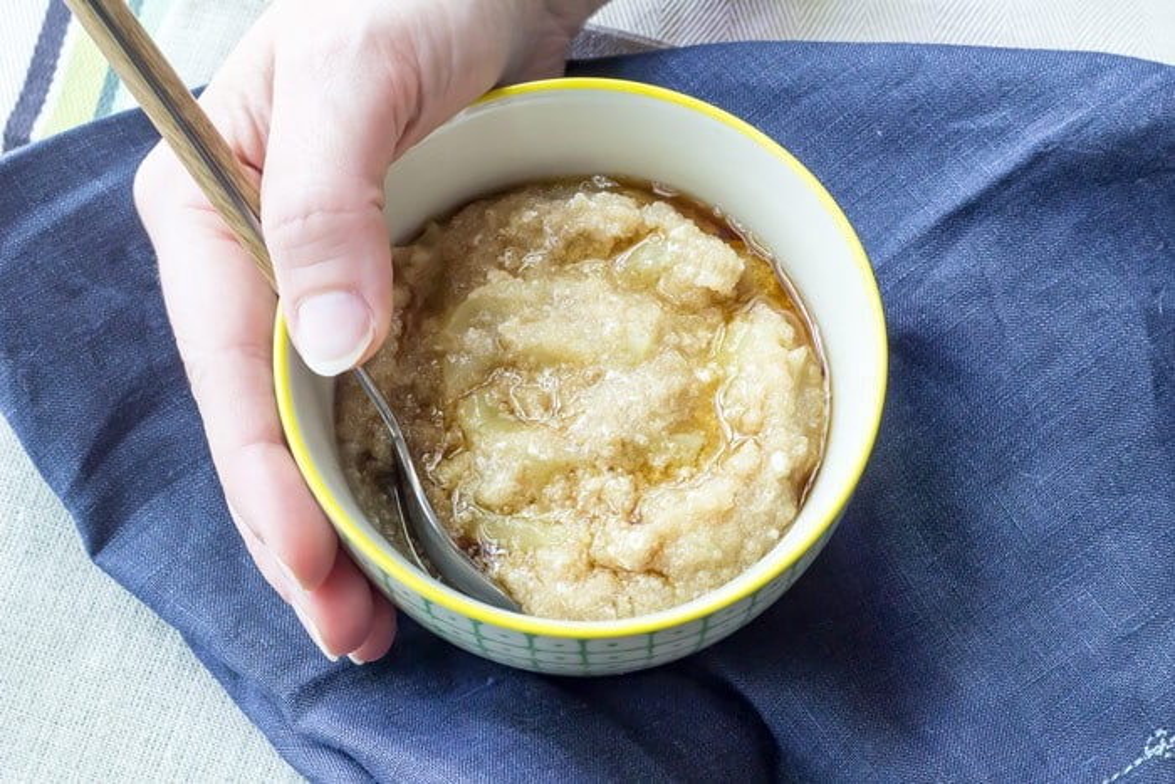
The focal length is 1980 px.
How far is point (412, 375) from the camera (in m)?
0.396
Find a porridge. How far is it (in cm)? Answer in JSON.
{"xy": [595, 397], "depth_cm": 38.8}
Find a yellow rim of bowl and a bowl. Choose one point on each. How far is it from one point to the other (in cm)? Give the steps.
Yellow rim of bowl: pixel (637, 621), depth ≈ 35.0 cm
Bowl: pixel (702, 175), depth ≈ 40.8 cm
Offset in the image plane ≈ 8.6 cm
Depth offset = 40.8 − 35.0 = 5.8 cm
Straight-line distance = √(offset in the image plane² + depth offset²) = √(8.6² + 5.8²) = 10.4 cm
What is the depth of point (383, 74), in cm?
39.8
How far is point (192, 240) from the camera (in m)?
0.428
